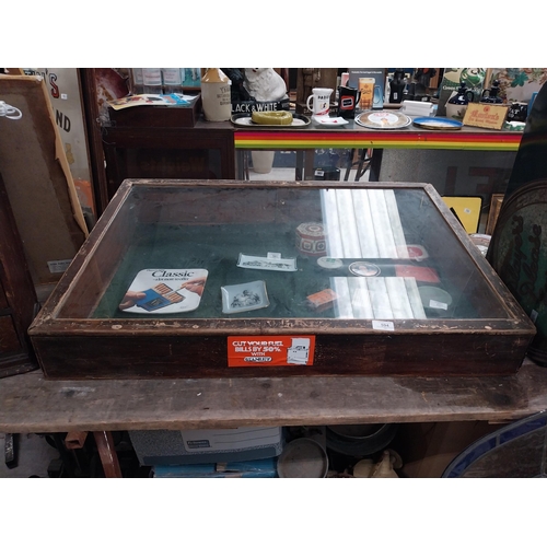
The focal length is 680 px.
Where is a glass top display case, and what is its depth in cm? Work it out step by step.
Location: (279, 284)
Opposite edges: (56, 289), (507, 289)
Apparent span = 507 − 56 = 451 px
Actual span ≈ 104.7 cm
Distance = focal length × actual span / apparent span = 680 × 104.7 / 451 = 157.9 cm
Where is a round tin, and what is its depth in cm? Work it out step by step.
Location: (303, 460)
Opposite edges: (277, 463), (327, 457)
Apparent span = √((327 − 277)² + (463 − 457)²) = 50 px
Actual span ≈ 12.6 cm
Distance = focal length × actual span / apparent span = 680 × 12.6 / 50 = 171.4 cm
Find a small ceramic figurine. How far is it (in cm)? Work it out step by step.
Location: (265, 84)
Opposite edges: (245, 76), (287, 95)
Apparent span = √((287 − 245)² + (95 − 76)²) = 46 px
Actual span ≈ 17.7 cm
Distance = focal length × actual span / apparent span = 680 × 17.7 / 46 = 261.7 cm
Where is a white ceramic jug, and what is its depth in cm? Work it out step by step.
Location: (216, 95)
Opposite edges: (213, 69), (219, 120)
Apparent span = √((219 − 213)² + (120 − 69)²) = 51 px
Actual span ≈ 18.7 cm
Distance = focal length × actual span / apparent span = 680 × 18.7 / 51 = 249.3 cm
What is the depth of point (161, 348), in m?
1.428
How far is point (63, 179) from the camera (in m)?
1.678
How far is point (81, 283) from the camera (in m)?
1.519
